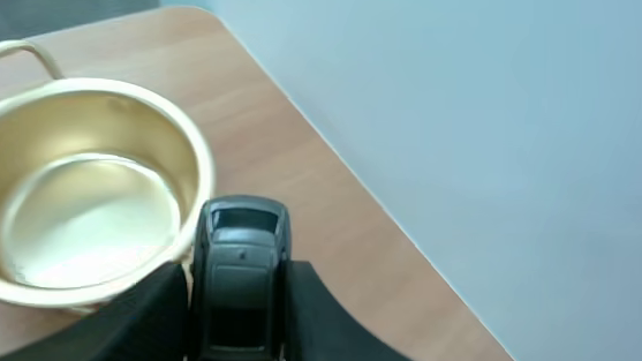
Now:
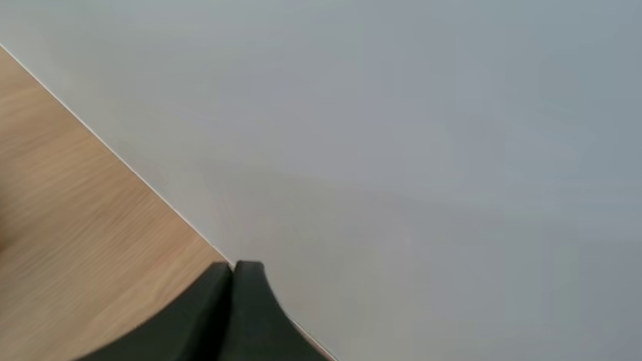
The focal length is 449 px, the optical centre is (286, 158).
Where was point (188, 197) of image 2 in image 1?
[470, 256]
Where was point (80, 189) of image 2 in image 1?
[319, 219]
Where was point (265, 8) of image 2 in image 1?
out of view
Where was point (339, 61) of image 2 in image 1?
out of view
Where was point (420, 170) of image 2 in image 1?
out of view
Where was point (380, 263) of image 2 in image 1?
out of view
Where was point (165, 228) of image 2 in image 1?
[425, 291]
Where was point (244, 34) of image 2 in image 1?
out of view
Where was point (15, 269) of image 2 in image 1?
hidden
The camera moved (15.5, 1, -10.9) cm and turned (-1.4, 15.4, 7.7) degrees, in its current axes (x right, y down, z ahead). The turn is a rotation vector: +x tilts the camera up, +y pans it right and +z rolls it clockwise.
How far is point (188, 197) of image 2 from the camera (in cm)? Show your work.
In image 1: (470, 256)
Lens distortion: small
With the camera's turn undone = (470, 256) rotated by (1.4, -15.4, -7.7) degrees = (350, 222)
Shift in x = 350 − 188 = 162 px
Pixels from centre = 350 − 286 = 64 px
Depth = (focal length × move right − pixels from centre × move ahead) / shift = (449 × 15.5 − 64 × (-10.9)) / 162 = (6959.5 − (-697.6)) / 162 = 7657.1 / 162 = 47.3 cm
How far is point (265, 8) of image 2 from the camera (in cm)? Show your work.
In image 1: out of view, so can't triangulate
Depth ≈ 27.9 cm
